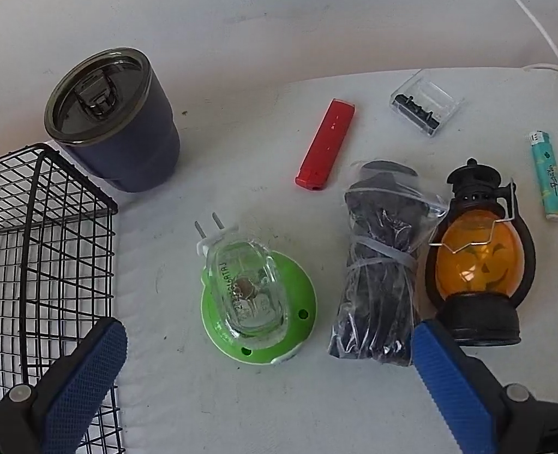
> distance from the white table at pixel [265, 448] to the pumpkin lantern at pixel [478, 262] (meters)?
Around 0.16 meters.
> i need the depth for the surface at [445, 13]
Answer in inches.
11 inches.
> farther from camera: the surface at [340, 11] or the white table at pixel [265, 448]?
The surface at [340, 11] is the more distant one.
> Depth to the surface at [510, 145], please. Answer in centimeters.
Close to 22 centimeters.
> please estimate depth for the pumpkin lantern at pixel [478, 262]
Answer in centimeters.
Its depth is about 15 centimeters.
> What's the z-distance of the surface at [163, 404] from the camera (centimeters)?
Around 18 centimeters.
